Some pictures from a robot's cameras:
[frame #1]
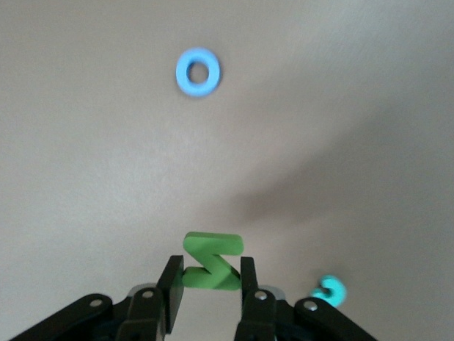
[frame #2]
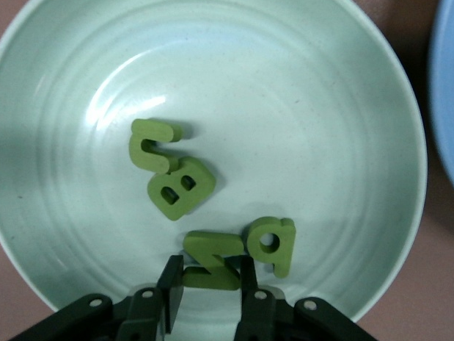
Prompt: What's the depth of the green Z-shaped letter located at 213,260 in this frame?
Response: roughly 14.8 centimeters

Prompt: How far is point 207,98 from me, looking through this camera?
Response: roughly 13.2 centimeters

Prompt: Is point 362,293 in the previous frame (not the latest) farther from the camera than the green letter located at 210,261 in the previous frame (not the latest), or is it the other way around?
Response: point 362,293 in the previous frame (not the latest)

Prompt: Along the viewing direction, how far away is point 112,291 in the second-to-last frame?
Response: roughly 23.6 centimeters

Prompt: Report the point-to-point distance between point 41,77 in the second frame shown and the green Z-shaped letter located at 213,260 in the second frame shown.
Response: roughly 11.9 centimeters

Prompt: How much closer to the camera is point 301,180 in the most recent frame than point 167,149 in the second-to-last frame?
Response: 8.1 centimeters

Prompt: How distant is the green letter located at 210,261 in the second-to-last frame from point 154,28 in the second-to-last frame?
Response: roughly 16.9 centimeters

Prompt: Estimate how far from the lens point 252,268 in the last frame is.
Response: roughly 14.3 centimeters

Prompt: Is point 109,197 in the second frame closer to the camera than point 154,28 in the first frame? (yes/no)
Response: yes

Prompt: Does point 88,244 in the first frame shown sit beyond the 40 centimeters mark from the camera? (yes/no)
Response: no

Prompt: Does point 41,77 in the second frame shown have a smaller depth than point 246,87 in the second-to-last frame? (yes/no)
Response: yes

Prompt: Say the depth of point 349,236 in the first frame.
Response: roughly 21.6 centimeters

